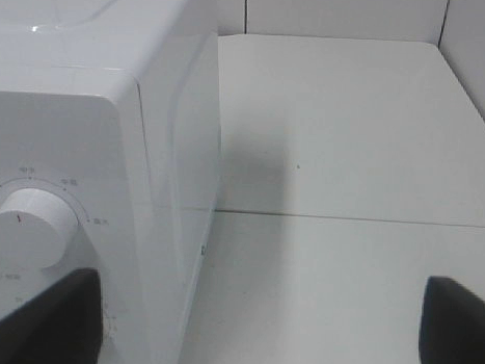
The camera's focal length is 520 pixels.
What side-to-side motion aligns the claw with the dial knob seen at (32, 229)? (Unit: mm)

left 108 mm

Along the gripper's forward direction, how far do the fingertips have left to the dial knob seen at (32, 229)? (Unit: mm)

121 mm

